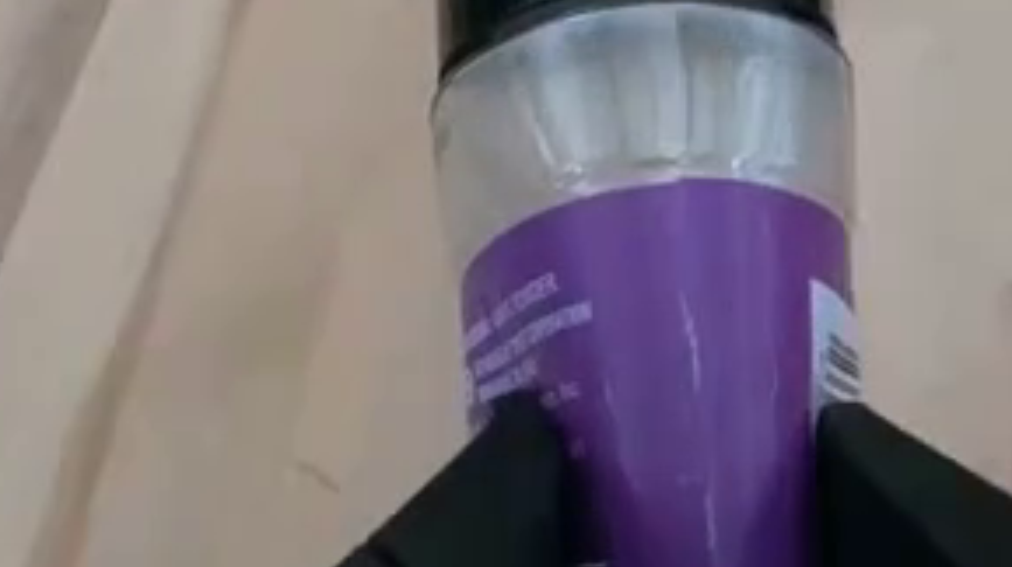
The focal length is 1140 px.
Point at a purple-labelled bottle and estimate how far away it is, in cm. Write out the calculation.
Position in the image: (646, 75)
Endpoints: (464, 301), (849, 291)
Span in the image = √((849 - 464)² + (301 - 291)²) = 385 px
Physical span ≈ 3.6 cm
Depth = focal length · physical span / span in the image = 1140 · 3.6 / 385 = 10.7 cm
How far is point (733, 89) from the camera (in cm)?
10.3
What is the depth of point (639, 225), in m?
0.099
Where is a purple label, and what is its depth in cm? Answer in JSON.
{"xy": [653, 299], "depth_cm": 9.8}
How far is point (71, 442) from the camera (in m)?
0.291
